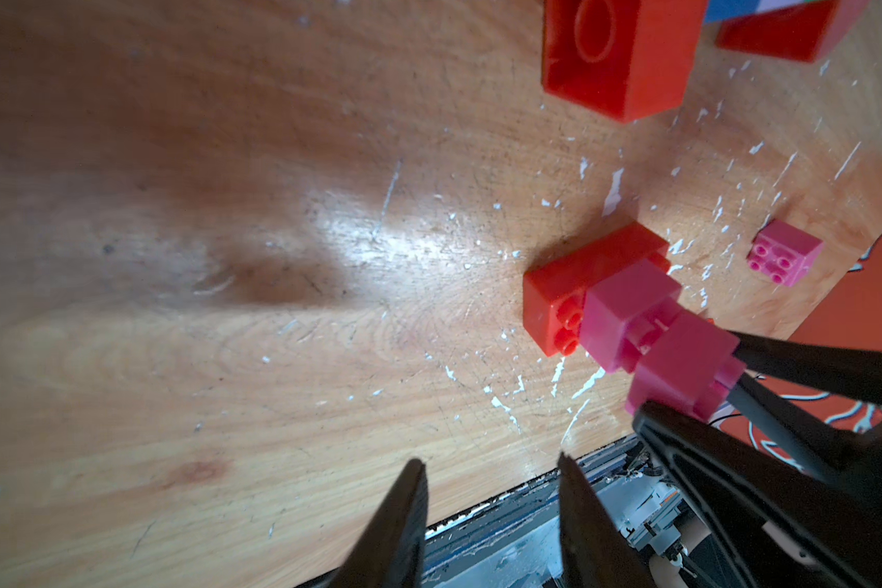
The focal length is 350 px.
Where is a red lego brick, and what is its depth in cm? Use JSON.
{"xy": [621, 27], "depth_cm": 7.2}
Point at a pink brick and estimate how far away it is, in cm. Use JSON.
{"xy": [783, 256], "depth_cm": 23.2}
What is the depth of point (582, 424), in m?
0.276
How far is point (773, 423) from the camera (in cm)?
14.3
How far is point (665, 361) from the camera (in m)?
0.124
